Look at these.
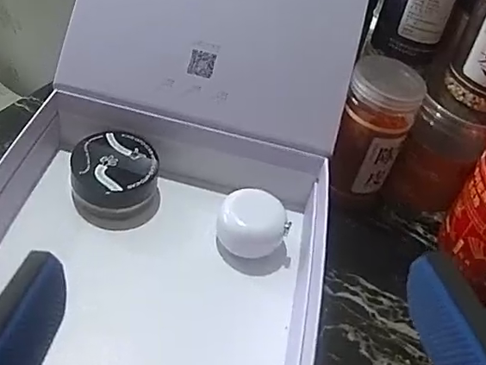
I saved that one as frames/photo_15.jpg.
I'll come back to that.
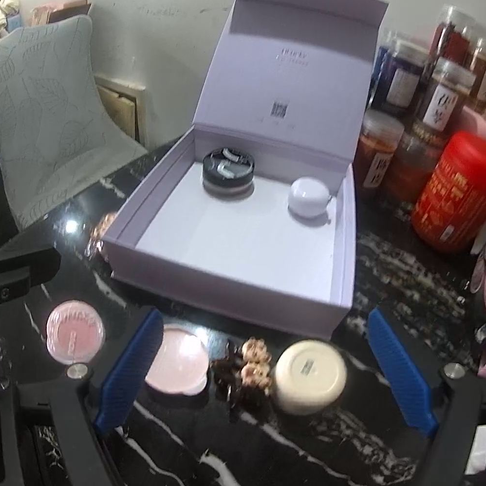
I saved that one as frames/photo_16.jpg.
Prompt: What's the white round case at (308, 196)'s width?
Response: approximately 4.8 centimeters

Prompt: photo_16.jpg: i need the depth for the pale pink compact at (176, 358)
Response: approximately 21.1 centimeters

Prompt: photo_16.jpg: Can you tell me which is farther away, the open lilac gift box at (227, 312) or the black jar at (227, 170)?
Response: the black jar

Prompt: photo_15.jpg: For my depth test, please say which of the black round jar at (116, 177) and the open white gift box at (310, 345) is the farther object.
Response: the black round jar

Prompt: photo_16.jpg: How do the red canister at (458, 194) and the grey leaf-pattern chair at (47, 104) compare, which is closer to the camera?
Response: the red canister

